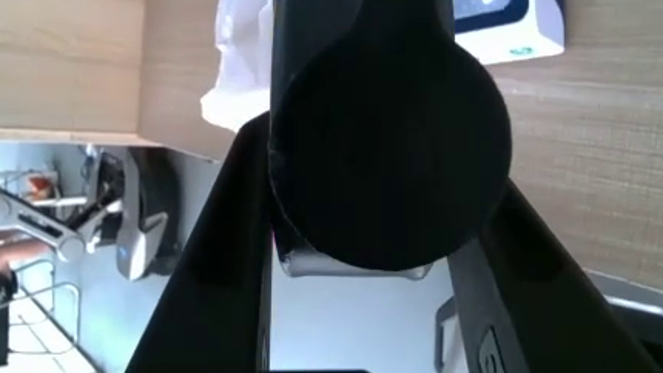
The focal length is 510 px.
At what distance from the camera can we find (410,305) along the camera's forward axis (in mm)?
1399

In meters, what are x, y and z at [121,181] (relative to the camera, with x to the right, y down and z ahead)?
(-0.907, -0.023, 2.125)

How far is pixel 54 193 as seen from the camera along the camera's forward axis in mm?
3145

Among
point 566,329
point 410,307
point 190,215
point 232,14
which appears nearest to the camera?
point 566,329

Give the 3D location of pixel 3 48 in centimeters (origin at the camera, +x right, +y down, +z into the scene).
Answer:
(-48.2, -20.3, 70.3)

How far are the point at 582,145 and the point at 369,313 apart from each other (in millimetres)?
1206

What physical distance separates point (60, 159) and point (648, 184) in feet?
11.42

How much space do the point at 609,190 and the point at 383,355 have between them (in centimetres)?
120.7

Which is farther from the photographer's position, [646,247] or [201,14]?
[201,14]

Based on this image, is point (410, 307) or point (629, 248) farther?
point (410, 307)

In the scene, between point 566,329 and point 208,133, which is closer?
point 566,329

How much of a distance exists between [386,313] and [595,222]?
114.4 cm

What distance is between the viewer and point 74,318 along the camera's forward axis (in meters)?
3.12

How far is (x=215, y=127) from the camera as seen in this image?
0.69 metres

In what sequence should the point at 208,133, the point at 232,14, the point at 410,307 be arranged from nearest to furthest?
the point at 232,14 → the point at 208,133 → the point at 410,307

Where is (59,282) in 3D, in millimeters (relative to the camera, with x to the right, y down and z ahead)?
(-1756, 623, 3187)

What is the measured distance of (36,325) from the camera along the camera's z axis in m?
3.27

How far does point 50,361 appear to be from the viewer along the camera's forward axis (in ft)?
9.77

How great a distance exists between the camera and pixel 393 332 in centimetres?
144.2

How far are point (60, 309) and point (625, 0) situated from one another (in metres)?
3.64

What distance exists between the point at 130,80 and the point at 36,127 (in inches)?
6.65

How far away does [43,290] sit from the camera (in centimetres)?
327.1

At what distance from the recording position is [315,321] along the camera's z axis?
5.428 feet
